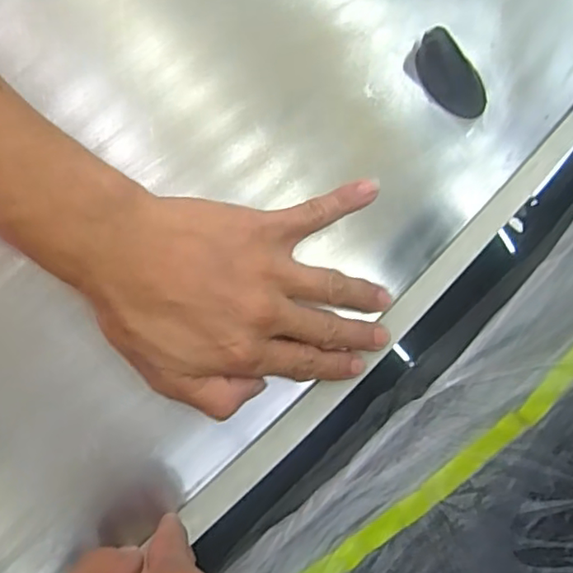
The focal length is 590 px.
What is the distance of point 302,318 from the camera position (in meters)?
0.318

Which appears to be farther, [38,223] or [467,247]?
[467,247]

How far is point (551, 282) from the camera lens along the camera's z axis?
0.379 meters

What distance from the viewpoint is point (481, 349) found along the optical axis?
0.354 meters

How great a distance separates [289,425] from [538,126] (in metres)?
0.274

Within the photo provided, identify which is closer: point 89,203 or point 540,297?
point 89,203

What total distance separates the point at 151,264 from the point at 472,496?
0.248 metres

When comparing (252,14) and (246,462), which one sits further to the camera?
(252,14)

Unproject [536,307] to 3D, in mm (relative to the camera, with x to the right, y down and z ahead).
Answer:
(158, 14, 372)

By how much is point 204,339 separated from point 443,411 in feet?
0.549

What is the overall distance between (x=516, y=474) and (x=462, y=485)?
4.2cm

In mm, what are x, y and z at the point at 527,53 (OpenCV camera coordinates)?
(174, -169, 427)

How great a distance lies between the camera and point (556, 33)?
43.7 centimetres

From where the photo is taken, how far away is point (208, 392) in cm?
30.2

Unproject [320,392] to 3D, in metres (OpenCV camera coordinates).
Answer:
(0.020, 0.064, 0.357)

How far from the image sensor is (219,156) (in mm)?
368

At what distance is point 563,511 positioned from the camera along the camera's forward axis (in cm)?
39.6

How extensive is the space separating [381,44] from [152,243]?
0.719 feet

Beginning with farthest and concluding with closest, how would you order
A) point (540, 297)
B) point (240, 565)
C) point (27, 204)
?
point (540, 297)
point (240, 565)
point (27, 204)

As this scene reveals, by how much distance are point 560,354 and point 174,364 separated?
0.836 feet

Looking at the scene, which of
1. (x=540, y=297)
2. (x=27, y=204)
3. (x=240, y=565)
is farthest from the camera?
(x=540, y=297)

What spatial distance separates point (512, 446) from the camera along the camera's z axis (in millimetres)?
384

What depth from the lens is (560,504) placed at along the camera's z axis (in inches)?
15.54
